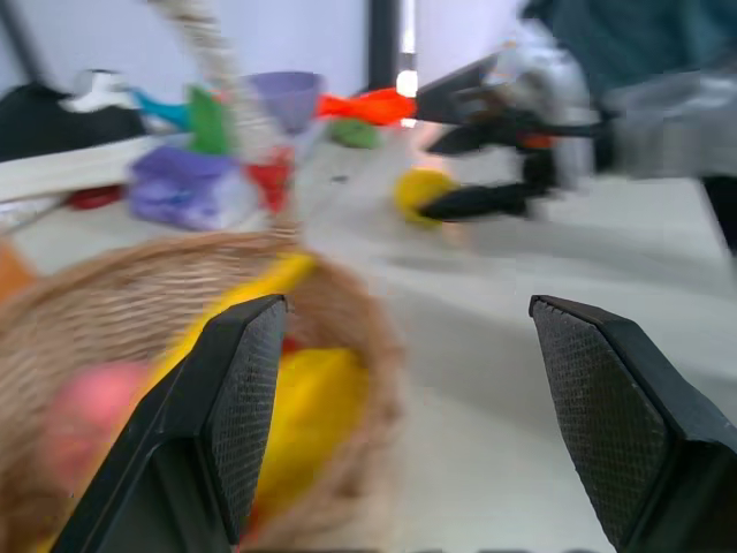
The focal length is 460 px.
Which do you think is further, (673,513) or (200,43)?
(200,43)

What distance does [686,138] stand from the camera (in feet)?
0.92

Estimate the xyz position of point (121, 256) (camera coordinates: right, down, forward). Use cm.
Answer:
(-13.0, -1.1, 23.5)

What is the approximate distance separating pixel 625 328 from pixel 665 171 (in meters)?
0.28

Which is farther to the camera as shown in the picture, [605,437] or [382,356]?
[382,356]

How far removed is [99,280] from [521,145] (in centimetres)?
28.1

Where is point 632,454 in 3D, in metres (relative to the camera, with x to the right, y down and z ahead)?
(0.038, 0.026, 0.066)

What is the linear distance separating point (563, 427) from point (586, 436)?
0.035 feet

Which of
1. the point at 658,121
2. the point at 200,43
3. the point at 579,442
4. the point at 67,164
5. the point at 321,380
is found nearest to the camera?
the point at 579,442

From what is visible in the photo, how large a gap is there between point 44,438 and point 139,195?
303 millimetres

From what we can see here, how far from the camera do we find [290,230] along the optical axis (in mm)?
238

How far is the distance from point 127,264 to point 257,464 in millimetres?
198

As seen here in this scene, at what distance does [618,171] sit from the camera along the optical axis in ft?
1.01

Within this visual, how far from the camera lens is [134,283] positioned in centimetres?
24.9

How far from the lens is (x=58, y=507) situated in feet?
0.66

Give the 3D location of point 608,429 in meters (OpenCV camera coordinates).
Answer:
(0.038, 0.024, 0.072)

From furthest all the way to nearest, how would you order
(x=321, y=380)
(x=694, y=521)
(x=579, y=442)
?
(x=321, y=380) → (x=579, y=442) → (x=694, y=521)

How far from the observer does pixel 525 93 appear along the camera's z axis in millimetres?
296

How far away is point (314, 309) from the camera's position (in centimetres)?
25.6

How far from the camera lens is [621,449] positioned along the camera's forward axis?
6.9 cm

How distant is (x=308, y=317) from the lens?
0.860ft

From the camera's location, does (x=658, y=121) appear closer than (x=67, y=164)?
Yes

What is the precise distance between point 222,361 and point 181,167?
41.6 cm
